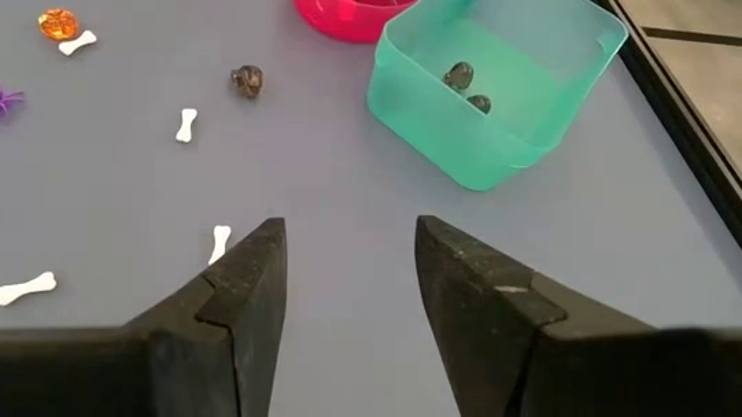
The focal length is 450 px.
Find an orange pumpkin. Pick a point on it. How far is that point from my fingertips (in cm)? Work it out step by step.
Where the fingertips would meet: pixel (350, 244), depth ~ 10.9 cm
Orange pumpkin: pixel (58, 24), depth ~ 30.6 cm
Ahead = object depth - fingertip depth = 30.6 - 10.9 = 19.7 cm
Right of the fingertips ~ -18.3 cm
Down from the fingertips ~ -11.9 cm
Total distance = sqrt(ahead**2 + right**2 + down**2) = sqrt(19.7**2 + (-18.3)**2 + (-11.9)**2) = 29.4 cm
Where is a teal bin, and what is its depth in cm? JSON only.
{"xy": [494, 67], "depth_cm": 38.4}
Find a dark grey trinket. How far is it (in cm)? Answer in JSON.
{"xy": [247, 80], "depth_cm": 30.5}
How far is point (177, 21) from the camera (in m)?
0.338
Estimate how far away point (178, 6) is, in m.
0.348
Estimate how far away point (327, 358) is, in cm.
23.0
